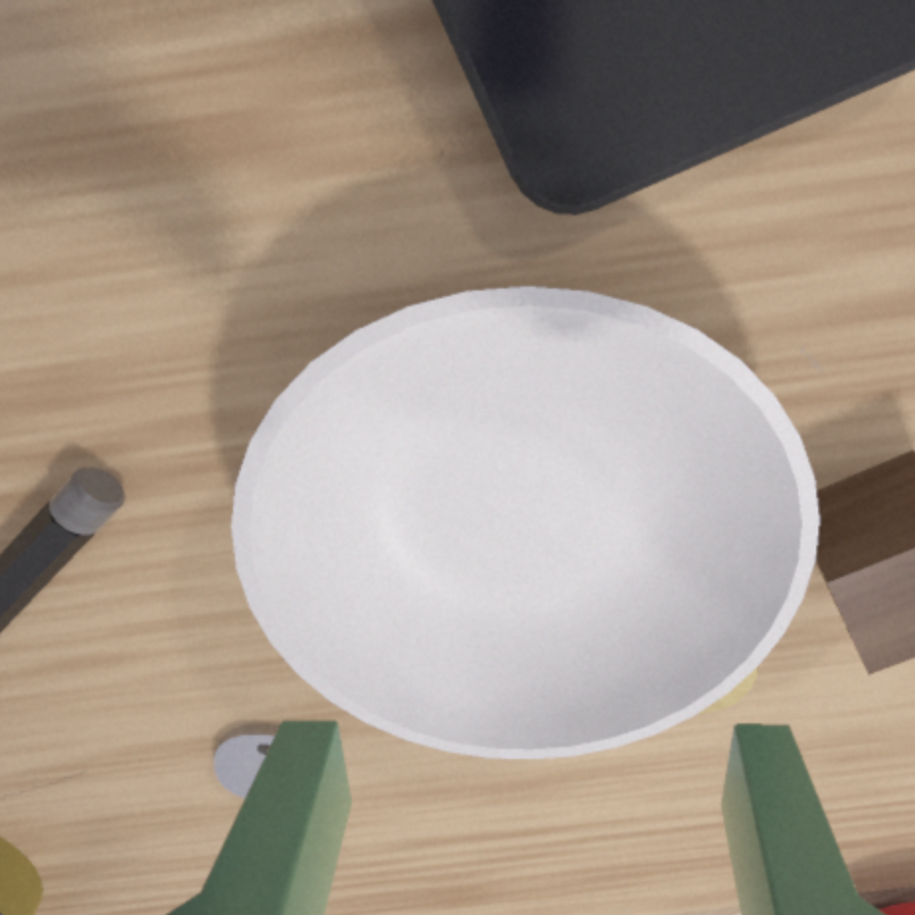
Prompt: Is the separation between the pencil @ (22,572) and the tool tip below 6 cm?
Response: No.

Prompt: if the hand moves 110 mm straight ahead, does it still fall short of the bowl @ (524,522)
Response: No.

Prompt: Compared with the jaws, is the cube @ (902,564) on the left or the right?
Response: right

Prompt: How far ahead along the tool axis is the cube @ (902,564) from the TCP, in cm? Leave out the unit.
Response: 5.3

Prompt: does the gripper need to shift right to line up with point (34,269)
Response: No.

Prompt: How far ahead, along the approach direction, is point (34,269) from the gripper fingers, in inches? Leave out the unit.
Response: 2.9

